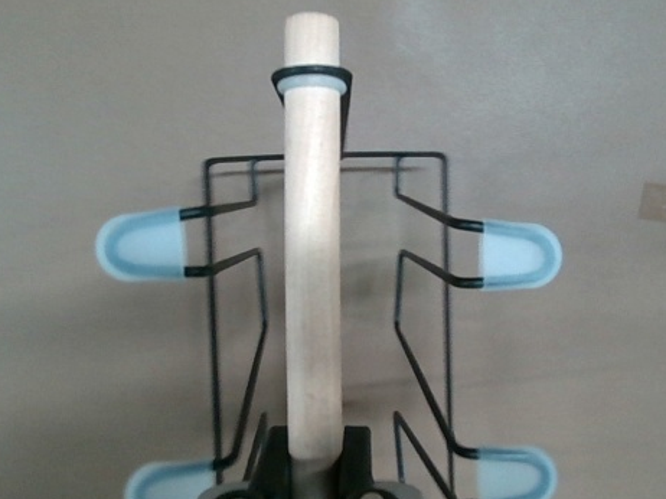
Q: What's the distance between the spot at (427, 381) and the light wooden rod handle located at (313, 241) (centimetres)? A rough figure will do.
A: 24 centimetres
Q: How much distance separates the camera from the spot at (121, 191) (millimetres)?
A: 344 millimetres
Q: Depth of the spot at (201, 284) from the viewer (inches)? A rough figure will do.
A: 14 inches
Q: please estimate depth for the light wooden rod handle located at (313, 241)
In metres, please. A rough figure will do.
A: 0.14 metres
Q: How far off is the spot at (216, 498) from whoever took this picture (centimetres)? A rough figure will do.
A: 12 centimetres
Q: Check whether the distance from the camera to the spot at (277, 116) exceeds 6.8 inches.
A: Yep
